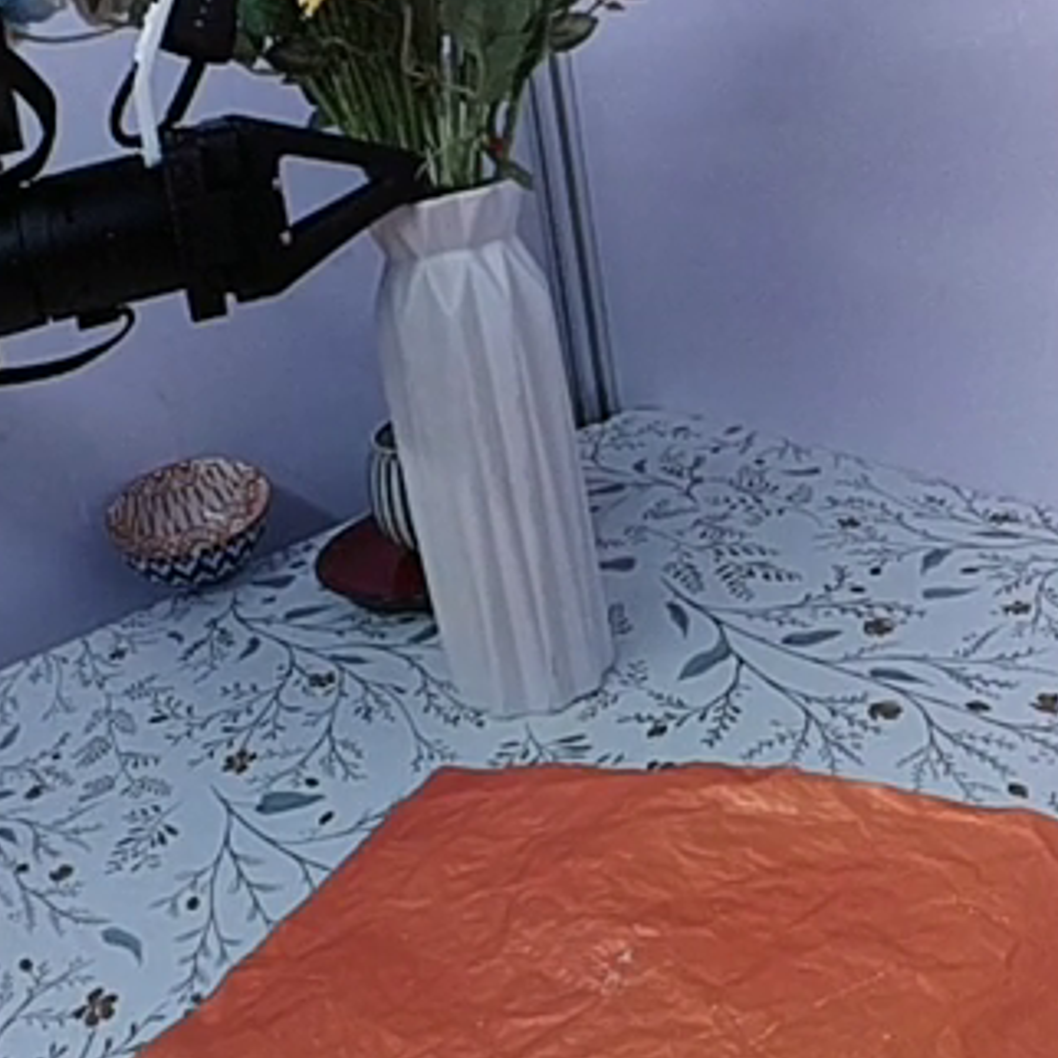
Question: how wide the vase seen at (471, 343) is?
(A) 24 centimetres (B) 8 centimetres (C) 14 centimetres
Answer: (B) 8 centimetres

Question: What's the range from the camera to the vase seen at (471, 343)?
(A) 24 centimetres (B) 45 centimetres (C) 13 centimetres
Answer: (B) 45 centimetres

